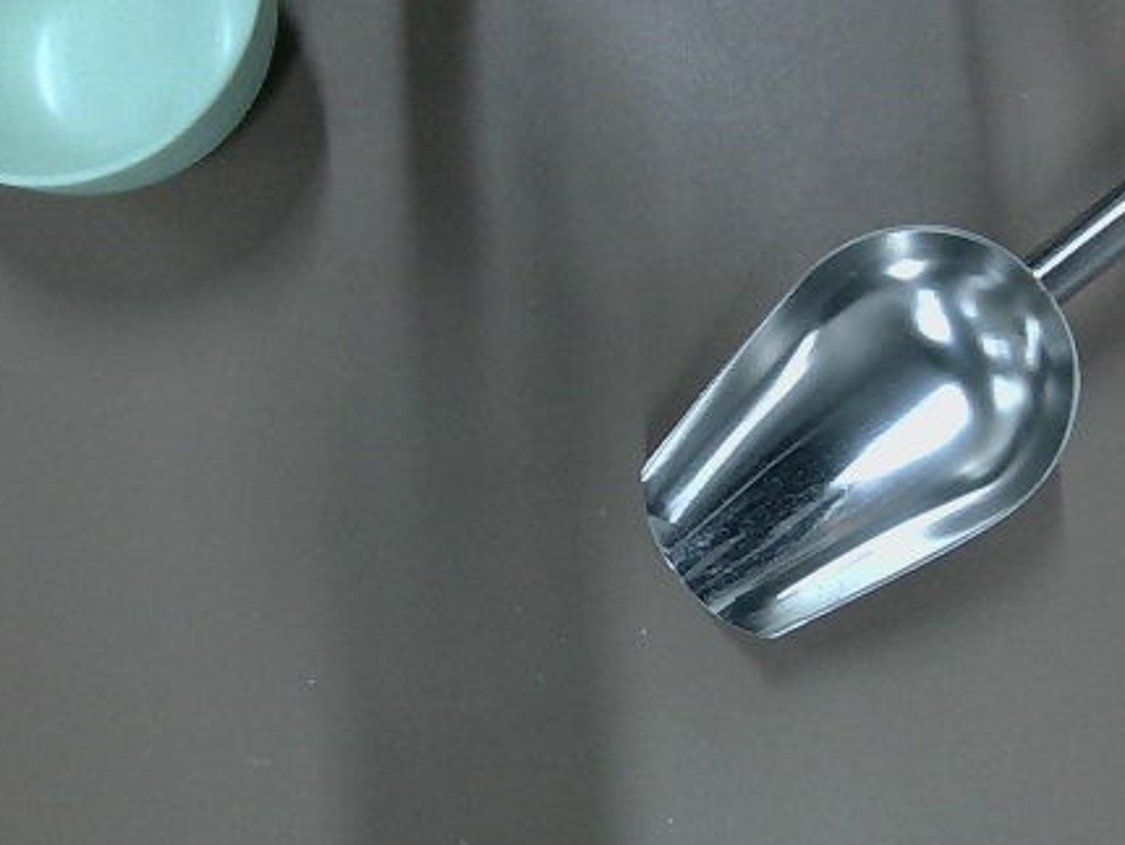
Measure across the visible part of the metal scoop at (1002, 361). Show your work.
Real span: about 8.2 cm
Endpoints: (931, 226), (1055, 461)
Span in pixels = sqrt((1055 - 931)^2 + (461 - 226)^2) = 266 px
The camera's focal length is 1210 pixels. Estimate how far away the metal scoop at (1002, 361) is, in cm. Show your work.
Depth = focal length * real span / span in pixels = 1210 * 8.2 / 266 = 37.3 cm
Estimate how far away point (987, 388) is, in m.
0.39
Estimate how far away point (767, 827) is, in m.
0.40
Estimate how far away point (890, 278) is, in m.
0.38
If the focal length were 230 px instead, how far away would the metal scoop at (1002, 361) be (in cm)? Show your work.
Depth = focal length * real span / span in pixels = 230 * 8.2 / 266 = 7.1 cm
